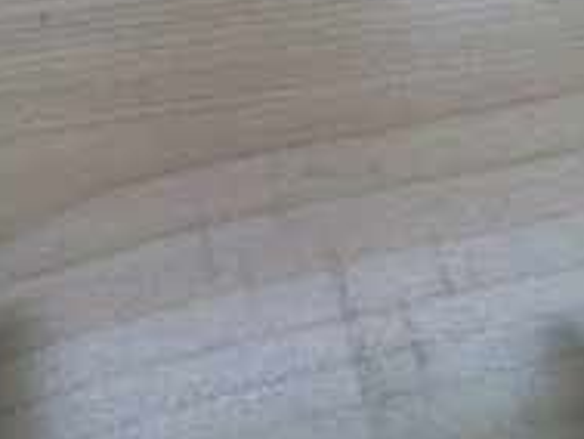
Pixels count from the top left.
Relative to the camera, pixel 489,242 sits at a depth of 11.3cm.
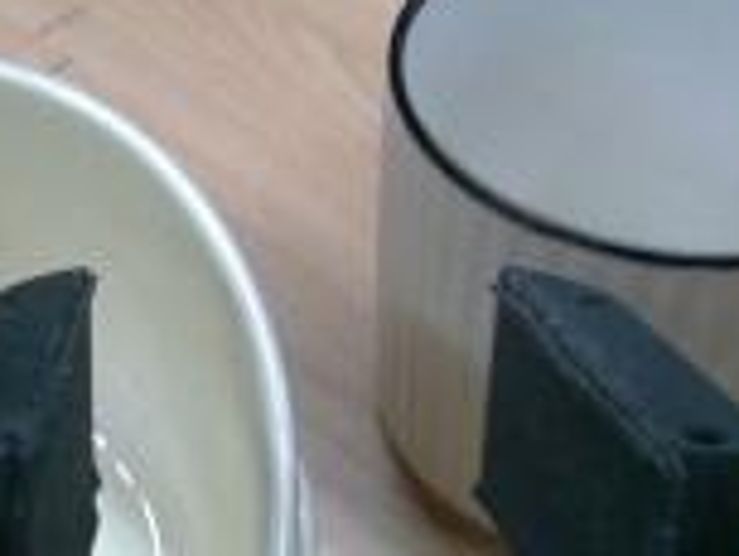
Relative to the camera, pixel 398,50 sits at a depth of 18.0cm.
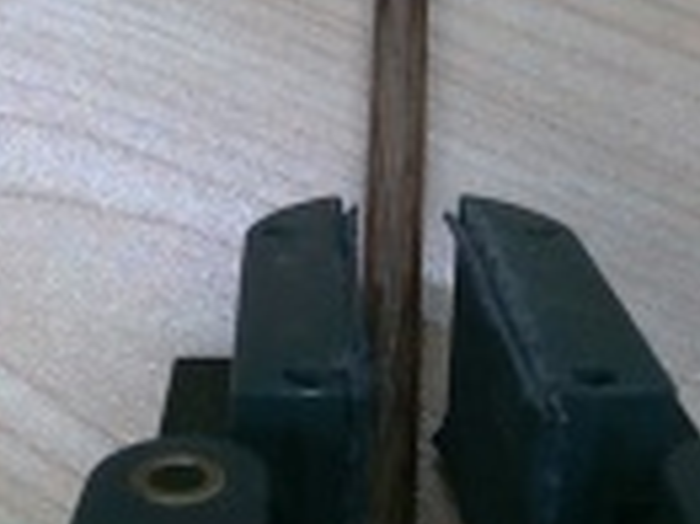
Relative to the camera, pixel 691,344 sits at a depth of 11.9cm.
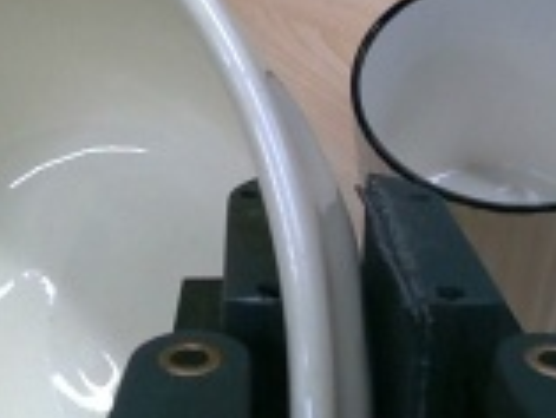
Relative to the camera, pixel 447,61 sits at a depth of 24.5cm.
